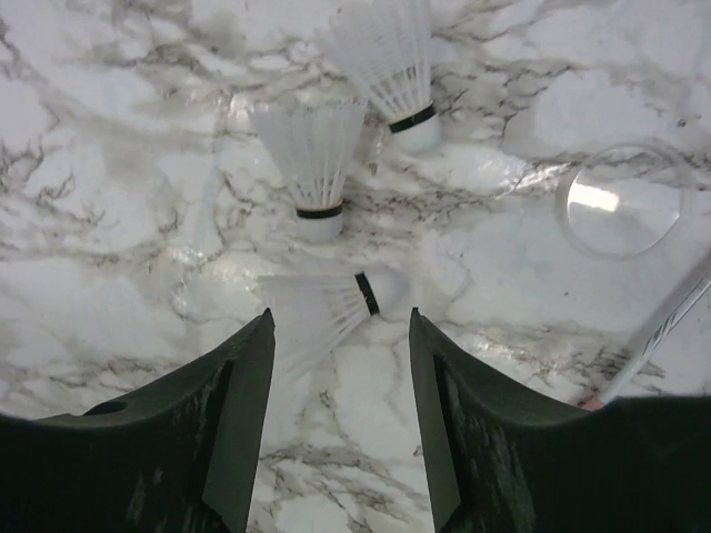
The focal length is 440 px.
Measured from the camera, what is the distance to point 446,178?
250mm

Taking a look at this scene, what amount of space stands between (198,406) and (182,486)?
0.013 metres

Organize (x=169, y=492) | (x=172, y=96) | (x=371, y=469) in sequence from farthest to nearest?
(x=371, y=469) > (x=172, y=96) > (x=169, y=492)

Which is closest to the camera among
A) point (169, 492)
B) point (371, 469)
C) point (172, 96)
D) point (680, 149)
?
point (169, 492)

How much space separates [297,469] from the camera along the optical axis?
301 millimetres

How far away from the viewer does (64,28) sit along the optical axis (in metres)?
0.268

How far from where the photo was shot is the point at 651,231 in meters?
0.239

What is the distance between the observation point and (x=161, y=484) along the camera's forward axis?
0.065 m

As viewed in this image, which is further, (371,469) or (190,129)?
(371,469)

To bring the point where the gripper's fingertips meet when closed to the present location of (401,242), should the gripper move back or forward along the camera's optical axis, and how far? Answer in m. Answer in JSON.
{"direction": "forward", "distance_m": 0.112}

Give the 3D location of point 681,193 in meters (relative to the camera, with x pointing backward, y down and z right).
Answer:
(-0.233, -0.041, 0.175)

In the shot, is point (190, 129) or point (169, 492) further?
point (190, 129)

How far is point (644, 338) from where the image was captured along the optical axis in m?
0.250

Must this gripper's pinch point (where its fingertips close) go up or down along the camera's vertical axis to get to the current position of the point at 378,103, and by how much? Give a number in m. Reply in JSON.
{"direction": "up", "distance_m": 0.104}

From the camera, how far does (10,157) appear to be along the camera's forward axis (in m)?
0.290

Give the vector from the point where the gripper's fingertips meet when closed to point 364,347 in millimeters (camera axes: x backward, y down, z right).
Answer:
(-128, 30, 10)

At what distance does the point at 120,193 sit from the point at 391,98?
18.7 centimetres

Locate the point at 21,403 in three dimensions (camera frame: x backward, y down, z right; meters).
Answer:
(-0.327, 0.103, -0.256)

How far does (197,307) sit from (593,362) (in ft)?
0.823

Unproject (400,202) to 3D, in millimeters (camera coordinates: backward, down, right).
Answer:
(-257, -39, 25)

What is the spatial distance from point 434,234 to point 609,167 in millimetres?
101

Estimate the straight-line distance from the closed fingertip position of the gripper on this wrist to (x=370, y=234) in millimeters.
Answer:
121

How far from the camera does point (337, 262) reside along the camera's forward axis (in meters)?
0.269

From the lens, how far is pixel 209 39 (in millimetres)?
256

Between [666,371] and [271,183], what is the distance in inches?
10.17

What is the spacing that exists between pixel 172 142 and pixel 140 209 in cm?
4.9

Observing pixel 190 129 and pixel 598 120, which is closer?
pixel 598 120
